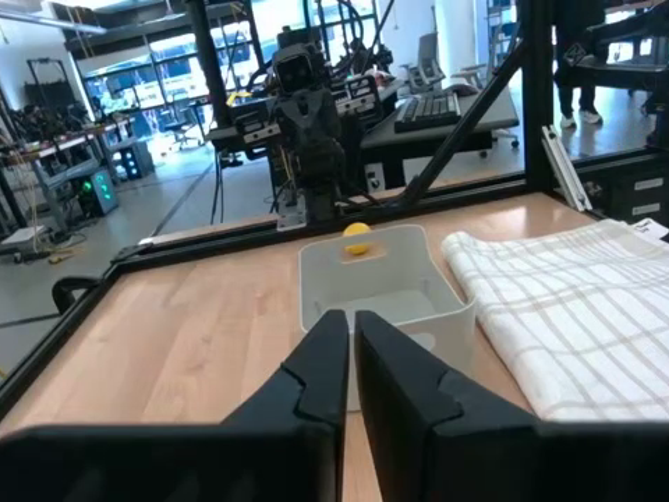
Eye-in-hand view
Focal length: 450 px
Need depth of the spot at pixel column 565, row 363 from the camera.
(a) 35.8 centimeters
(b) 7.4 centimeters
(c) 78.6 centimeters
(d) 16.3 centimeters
a
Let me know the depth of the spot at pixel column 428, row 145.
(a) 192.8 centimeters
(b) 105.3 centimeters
b
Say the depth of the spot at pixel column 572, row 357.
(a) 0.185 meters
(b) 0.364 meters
b
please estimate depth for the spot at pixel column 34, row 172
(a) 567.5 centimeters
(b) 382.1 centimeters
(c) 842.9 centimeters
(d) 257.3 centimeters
b
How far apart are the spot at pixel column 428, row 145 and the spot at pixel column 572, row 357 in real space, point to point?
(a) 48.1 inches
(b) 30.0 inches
b
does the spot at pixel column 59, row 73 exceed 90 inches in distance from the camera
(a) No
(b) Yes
b
